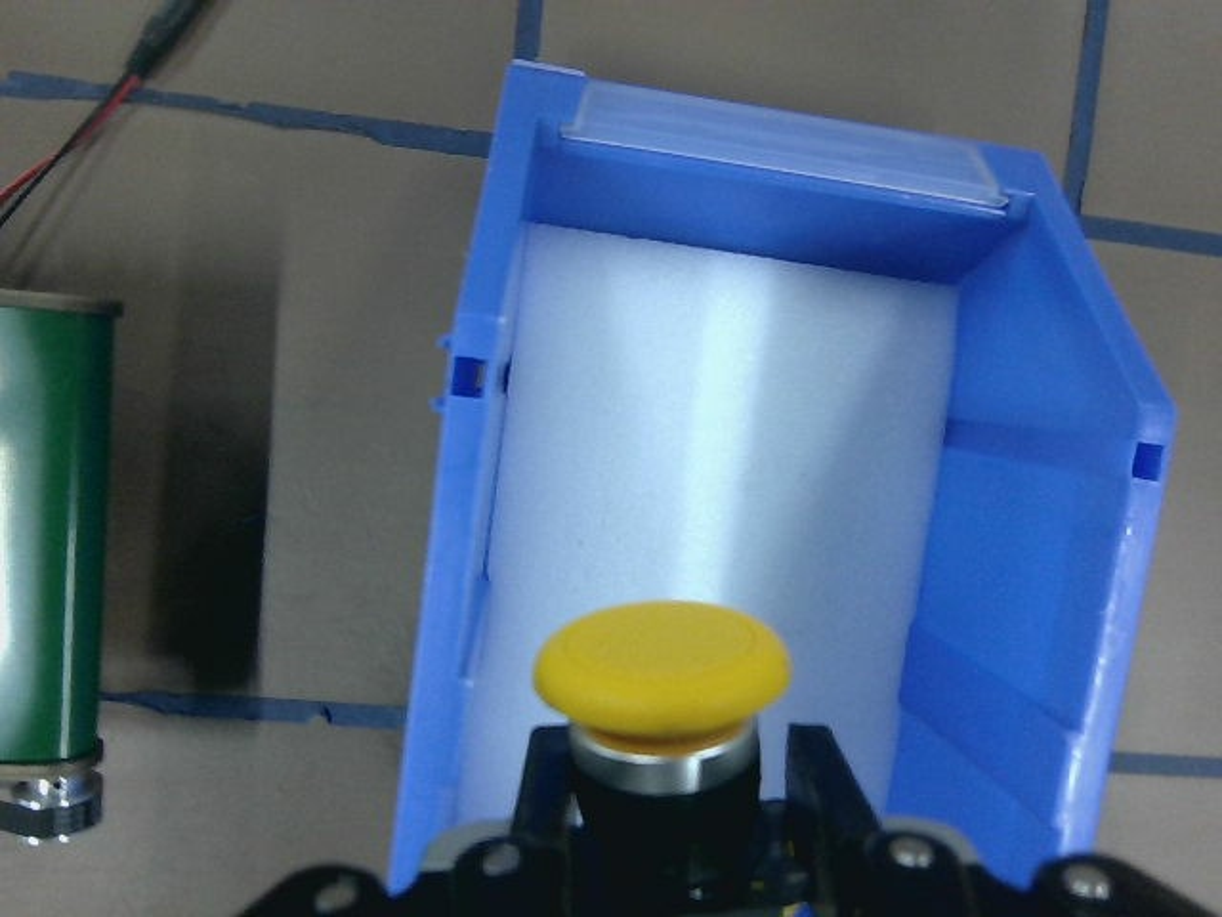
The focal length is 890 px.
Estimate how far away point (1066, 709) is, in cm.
26.5
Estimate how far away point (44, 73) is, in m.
0.339
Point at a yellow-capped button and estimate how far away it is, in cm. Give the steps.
Position in the image: (652, 673)
Opposite edges: (535, 677), (789, 669)
Apparent size = √((789 − 535)² + (677 − 669)²) = 254 px
Actual size ≈ 4.2 cm
Distance from the camera = focal length × actual size ÷ apparent size = 890 × 4.2 ÷ 254 = 14.7 cm
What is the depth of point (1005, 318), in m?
0.319
